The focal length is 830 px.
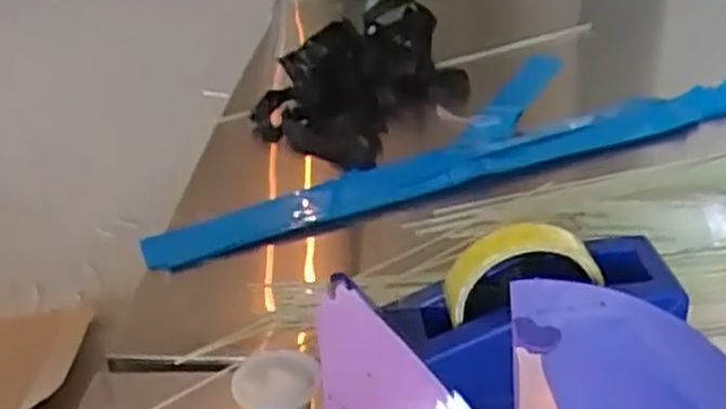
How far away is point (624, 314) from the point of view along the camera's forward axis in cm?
44.6

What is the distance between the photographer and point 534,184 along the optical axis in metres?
0.727

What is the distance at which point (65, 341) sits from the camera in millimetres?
1314

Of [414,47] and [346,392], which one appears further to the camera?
[414,47]

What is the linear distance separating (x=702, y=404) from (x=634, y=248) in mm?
94

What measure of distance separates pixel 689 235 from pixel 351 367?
0.323m

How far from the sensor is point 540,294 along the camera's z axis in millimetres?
440

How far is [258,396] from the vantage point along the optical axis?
507mm

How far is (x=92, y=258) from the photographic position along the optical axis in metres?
1.604

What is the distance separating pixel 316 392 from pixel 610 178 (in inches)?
13.98

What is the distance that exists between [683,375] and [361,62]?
53.1 centimetres

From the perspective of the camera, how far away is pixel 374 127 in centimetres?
82.8

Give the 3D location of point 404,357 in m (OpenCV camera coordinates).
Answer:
(0.023, 0.082, 0.449)

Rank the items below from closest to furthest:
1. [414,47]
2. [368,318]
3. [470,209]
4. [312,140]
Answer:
[368,318] → [470,209] → [312,140] → [414,47]

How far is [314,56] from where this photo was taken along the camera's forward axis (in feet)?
2.994

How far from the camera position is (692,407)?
18.29 inches

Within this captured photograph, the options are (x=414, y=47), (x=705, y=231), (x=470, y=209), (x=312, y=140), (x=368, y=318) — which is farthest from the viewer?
(x=414, y=47)

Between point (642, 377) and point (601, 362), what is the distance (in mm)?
26

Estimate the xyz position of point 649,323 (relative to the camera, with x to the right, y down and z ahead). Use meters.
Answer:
(0.155, 0.064, 0.449)

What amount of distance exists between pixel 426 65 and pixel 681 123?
0.275 metres

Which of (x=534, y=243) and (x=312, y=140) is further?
(x=312, y=140)

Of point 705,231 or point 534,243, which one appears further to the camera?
point 705,231

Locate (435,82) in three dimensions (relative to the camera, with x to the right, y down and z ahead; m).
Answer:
(0.078, -0.132, 0.900)
